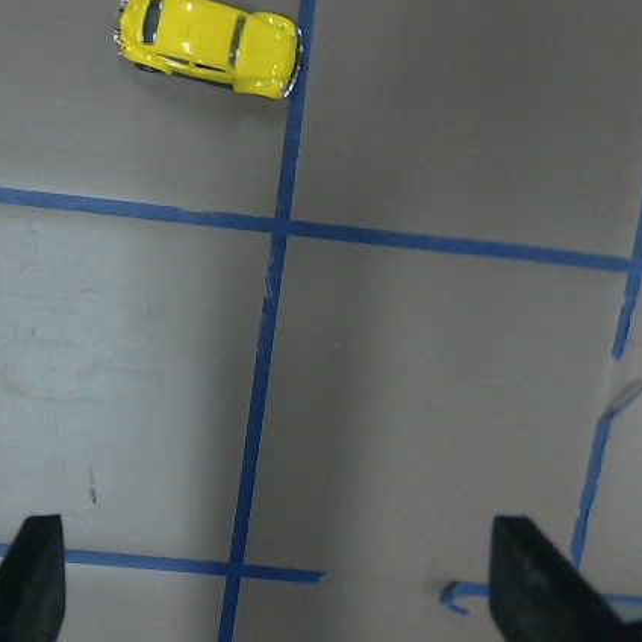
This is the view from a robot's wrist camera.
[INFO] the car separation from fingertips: 317 mm
